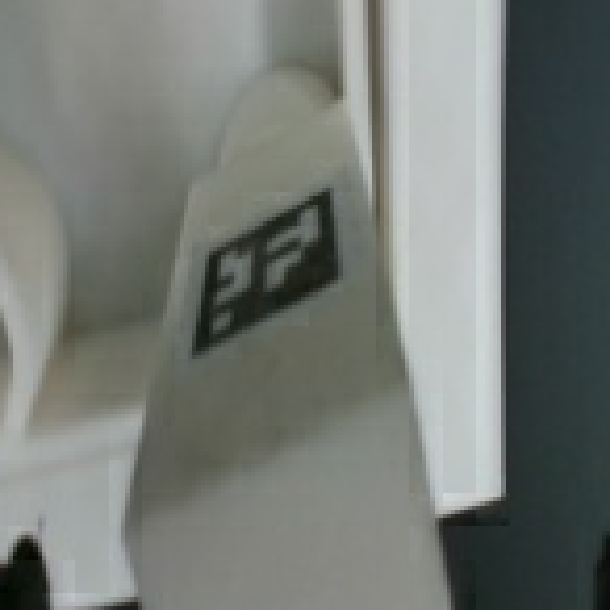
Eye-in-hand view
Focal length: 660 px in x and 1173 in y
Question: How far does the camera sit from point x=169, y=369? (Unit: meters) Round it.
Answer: ~0.08 m

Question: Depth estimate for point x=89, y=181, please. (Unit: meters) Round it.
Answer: ~0.15 m

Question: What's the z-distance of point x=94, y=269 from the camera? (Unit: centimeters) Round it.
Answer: ~15 cm

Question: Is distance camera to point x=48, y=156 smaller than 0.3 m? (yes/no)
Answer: yes

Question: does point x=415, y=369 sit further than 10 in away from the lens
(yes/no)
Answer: no

